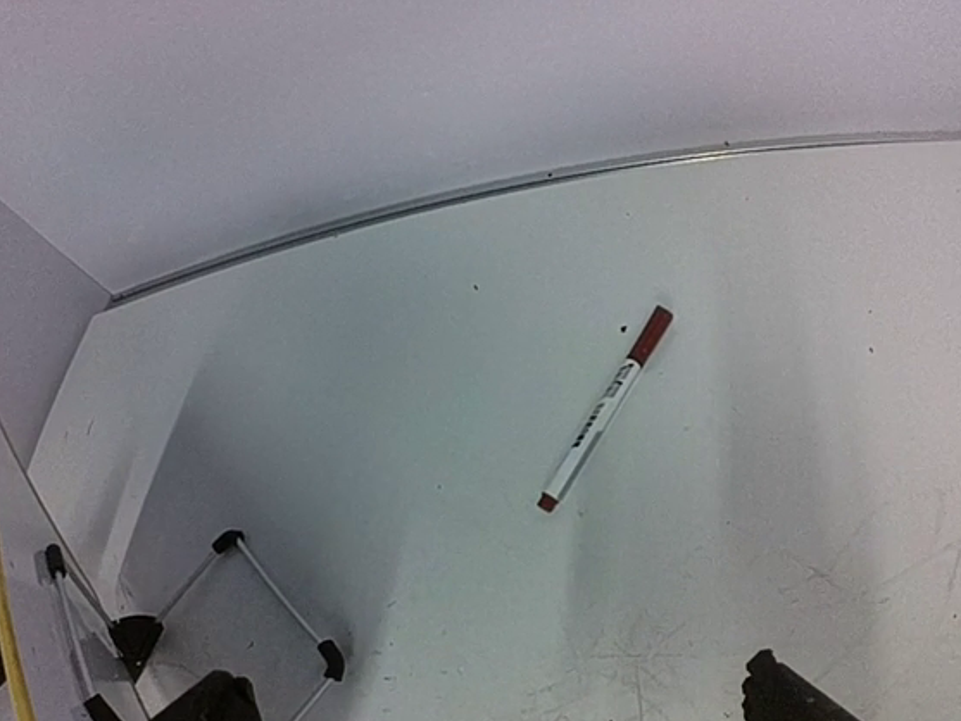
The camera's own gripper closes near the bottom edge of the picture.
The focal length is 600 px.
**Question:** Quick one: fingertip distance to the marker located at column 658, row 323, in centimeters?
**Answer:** 29cm

